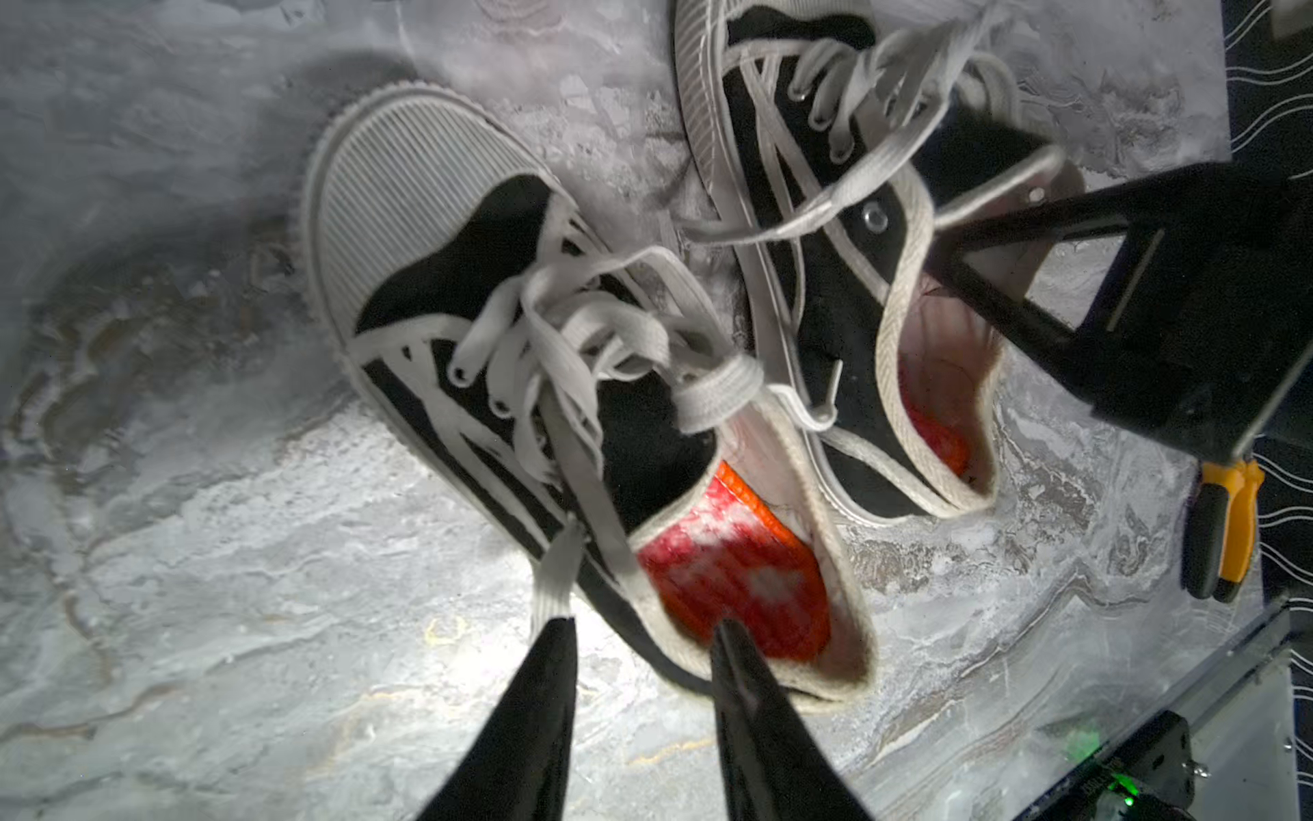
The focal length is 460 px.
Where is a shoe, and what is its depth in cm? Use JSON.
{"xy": [585, 406], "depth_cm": 11.6}
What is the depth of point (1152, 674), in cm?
35.1
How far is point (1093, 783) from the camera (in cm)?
32.0
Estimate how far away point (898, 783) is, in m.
0.26
